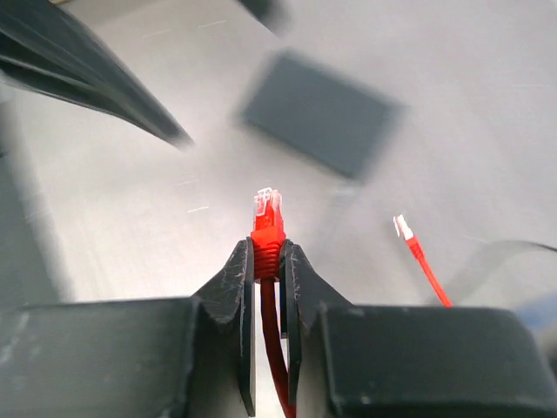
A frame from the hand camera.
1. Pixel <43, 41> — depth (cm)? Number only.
11.3
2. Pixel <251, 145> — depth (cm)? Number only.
39.9
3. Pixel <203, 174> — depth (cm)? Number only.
39.6
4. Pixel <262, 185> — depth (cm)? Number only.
39.1
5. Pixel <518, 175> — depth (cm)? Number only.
38.2
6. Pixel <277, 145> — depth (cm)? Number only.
39.8
